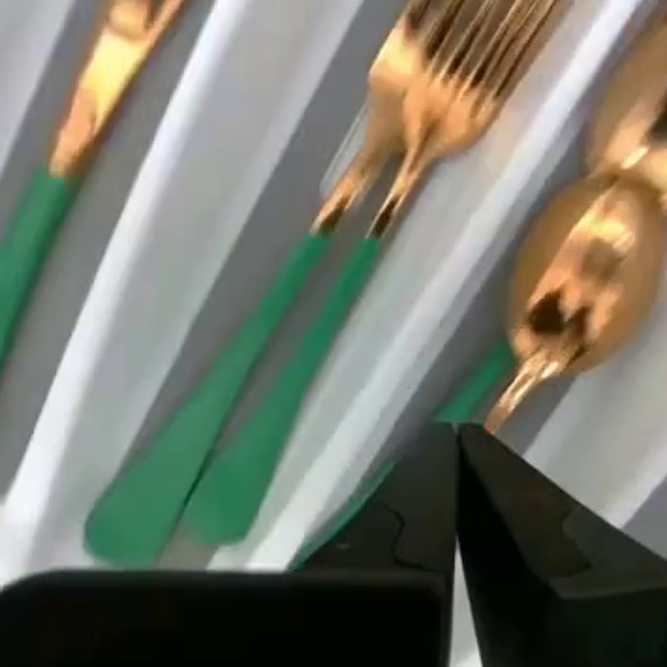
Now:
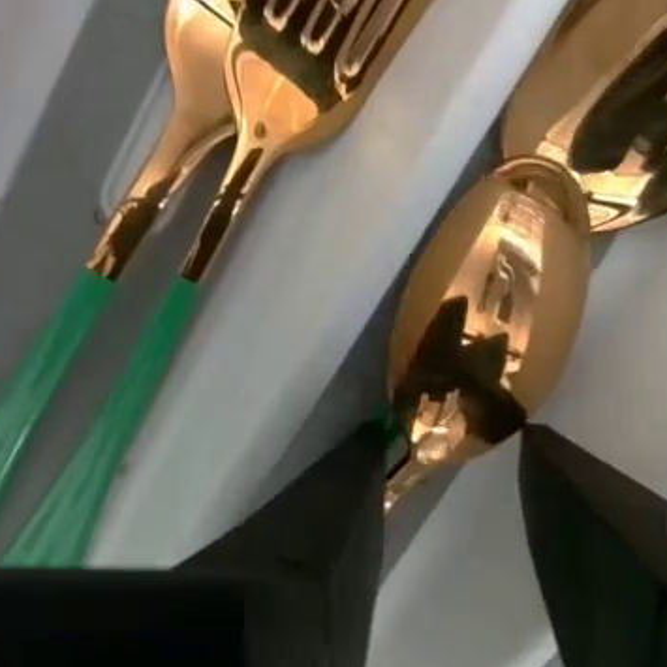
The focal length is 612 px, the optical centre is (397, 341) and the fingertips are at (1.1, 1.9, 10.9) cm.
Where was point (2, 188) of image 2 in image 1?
[261, 187]
